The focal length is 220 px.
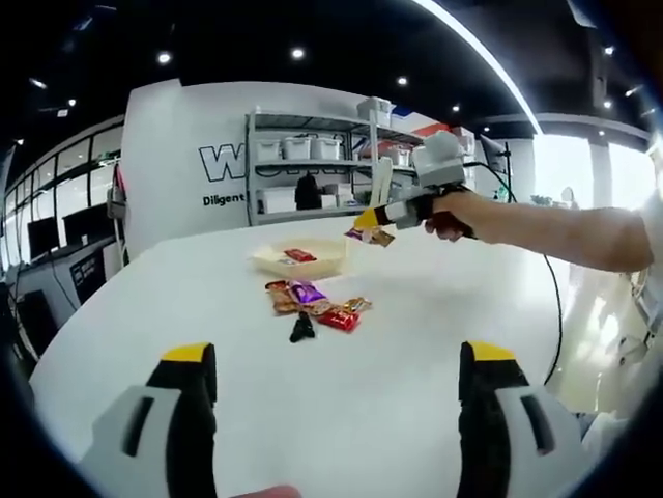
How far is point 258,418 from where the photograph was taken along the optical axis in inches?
4.87

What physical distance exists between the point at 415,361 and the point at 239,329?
209mm

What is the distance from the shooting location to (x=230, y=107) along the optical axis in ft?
6.831

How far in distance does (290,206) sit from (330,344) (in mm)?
2245

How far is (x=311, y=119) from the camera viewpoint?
2.244 m

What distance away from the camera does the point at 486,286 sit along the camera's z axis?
31.9 centimetres

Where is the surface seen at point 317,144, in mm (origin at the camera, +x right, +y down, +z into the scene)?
(-201, -1146, 2204)

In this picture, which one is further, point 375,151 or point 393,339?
point 375,151

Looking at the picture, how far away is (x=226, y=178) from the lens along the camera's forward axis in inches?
90.29

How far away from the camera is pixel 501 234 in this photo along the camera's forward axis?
0.218 m

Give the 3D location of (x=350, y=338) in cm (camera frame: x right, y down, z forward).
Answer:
(1.7, 10.0, 23.0)

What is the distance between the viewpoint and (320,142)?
2.195 m

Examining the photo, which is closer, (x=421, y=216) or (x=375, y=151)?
(x=421, y=216)

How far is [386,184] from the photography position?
33.4cm

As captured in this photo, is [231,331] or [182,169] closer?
[231,331]

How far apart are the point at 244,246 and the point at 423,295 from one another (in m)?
0.570

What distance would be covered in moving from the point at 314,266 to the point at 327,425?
282 millimetres

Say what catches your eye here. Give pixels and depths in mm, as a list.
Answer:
- white table [341,384]: 165 mm
